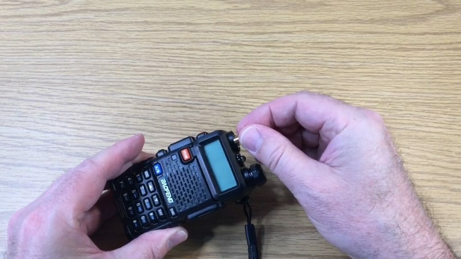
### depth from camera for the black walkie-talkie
around 48.7 cm

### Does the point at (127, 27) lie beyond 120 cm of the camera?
no

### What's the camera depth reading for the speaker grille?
around 48.7 cm

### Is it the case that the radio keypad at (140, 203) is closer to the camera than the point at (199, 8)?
yes

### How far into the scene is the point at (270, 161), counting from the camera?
around 46.9 cm

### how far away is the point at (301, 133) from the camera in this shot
around 53.5 cm

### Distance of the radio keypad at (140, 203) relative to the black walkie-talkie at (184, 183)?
around 3.8 cm

